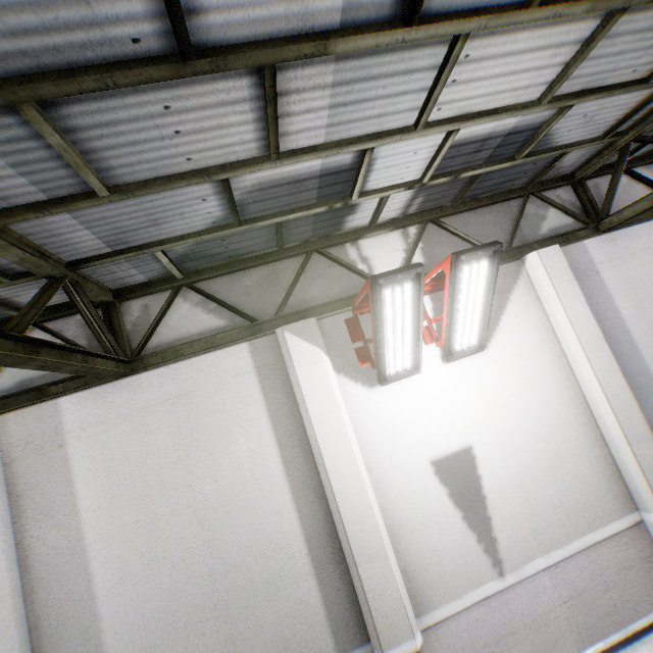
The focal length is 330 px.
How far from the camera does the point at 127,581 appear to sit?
3.70 m

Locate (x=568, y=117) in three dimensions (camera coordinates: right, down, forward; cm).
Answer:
(290, -250, 391)

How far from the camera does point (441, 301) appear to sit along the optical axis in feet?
15.9

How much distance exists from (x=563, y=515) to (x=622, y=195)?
540 centimetres

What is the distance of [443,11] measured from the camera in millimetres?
2174

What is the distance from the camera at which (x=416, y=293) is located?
3818 mm

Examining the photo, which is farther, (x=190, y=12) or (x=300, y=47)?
(x=300, y=47)

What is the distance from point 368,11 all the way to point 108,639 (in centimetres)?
618

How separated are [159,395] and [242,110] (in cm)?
338

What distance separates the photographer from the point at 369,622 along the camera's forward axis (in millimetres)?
3713

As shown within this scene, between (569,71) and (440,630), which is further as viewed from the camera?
(440,630)

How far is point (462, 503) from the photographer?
4.28m

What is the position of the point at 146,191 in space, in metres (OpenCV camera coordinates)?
(-1.52, -1.14, 2.75)

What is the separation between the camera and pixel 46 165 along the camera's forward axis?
231 centimetres

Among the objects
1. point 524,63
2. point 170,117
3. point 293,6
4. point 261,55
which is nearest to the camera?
point 293,6

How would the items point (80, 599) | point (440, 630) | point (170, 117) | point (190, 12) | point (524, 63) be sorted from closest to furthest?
point (190, 12) → point (170, 117) → point (524, 63) → point (80, 599) → point (440, 630)

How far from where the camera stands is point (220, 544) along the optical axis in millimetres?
3879

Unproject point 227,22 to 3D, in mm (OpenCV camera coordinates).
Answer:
(-559, -1705, 1834)

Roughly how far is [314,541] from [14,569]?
10.8 feet

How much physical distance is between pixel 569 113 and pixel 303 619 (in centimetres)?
670

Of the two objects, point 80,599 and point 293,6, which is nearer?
point 293,6

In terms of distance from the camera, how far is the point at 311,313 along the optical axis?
181 inches

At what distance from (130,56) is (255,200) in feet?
5.54
